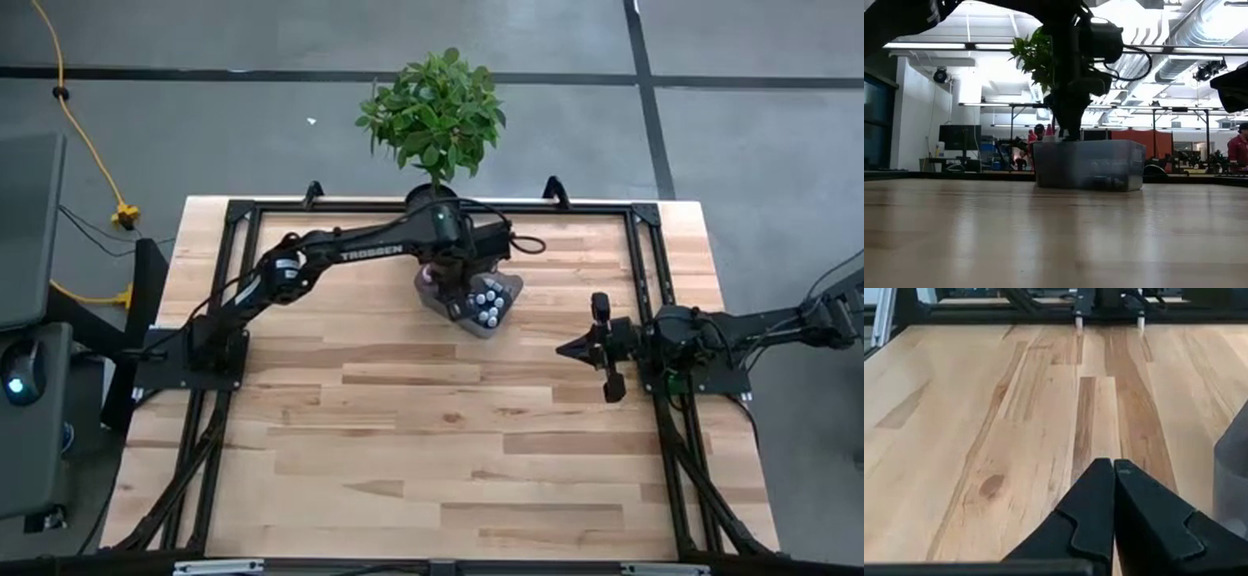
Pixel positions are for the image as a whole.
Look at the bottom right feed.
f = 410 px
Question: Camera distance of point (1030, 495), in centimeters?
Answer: approx. 34.4 cm

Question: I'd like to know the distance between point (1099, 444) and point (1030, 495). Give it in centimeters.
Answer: approx. 9.4 cm

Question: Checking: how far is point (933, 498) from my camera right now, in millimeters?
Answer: approx. 345 mm

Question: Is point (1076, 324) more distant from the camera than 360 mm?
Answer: yes

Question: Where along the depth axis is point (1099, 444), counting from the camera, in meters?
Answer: approx. 0.401 m

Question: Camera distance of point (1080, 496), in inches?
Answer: approx. 3.2 in

